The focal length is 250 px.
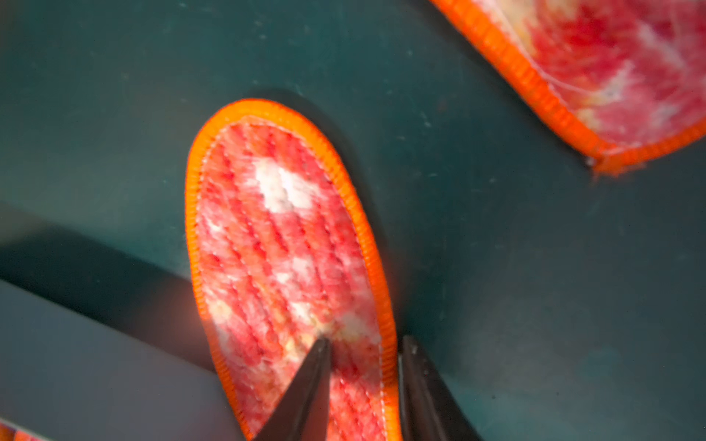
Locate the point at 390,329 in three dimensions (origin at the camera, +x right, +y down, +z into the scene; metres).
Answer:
(0.011, 0.038, 0.087)

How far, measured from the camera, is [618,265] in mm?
81

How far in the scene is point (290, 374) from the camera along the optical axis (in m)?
0.10

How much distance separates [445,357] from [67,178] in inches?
6.61

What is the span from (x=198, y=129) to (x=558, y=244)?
0.434 ft

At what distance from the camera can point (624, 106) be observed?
0.222 ft

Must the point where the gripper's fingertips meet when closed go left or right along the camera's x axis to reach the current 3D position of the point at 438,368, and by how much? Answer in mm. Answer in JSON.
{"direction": "right", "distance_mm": 30}

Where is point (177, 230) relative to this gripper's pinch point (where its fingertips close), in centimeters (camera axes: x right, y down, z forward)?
(-7.5, -4.5, 0.6)

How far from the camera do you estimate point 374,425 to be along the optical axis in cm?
9.6

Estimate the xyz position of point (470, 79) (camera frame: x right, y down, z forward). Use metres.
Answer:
(0.034, -0.039, 0.077)

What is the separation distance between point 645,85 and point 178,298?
0.17 m

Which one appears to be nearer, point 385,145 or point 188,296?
point 385,145

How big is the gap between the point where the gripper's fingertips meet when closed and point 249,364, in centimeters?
4.4

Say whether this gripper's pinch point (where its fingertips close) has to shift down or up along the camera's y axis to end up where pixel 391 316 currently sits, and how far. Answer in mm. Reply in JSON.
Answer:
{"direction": "up", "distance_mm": 17}

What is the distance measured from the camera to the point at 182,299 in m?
0.11

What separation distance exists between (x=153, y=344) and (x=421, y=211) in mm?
131

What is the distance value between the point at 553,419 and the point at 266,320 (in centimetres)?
11.4

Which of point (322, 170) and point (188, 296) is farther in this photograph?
point (188, 296)

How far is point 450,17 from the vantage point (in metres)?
0.07

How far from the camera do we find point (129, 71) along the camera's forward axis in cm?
9.1

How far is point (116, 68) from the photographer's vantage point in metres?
0.09

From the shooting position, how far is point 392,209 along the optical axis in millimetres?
88

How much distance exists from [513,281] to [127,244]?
15.4cm

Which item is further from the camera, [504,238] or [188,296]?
[188,296]

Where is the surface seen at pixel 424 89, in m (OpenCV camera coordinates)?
(0.021, -0.037, 0.079)
